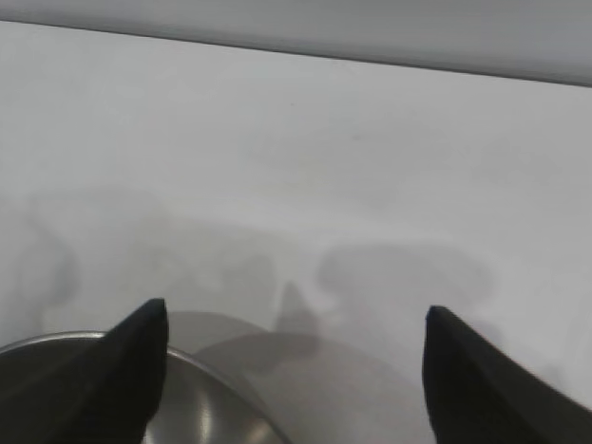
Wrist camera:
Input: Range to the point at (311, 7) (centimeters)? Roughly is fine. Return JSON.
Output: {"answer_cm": 33}
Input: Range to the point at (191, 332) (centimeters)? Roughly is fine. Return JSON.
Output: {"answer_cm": 32}
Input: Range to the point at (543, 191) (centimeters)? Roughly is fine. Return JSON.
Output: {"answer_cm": 29}
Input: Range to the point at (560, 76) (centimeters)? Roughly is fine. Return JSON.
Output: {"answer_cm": 32}
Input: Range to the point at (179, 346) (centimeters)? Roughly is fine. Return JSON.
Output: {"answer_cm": 32}
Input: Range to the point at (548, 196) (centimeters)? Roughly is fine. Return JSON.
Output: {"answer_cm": 29}
